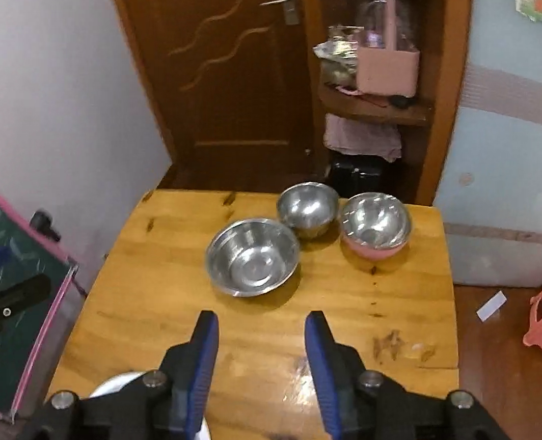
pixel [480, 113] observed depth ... 2.0 feet.
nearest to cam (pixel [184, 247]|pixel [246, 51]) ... Pixel [184, 247].
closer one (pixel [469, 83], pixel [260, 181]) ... Pixel [469, 83].
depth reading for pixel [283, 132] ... 5.1 feet.
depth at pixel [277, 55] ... 4.1 feet.
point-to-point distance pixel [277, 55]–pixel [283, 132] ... 1.4 feet.
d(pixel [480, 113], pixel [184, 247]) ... 2.5 feet.
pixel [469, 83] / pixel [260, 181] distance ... 4.2 feet.
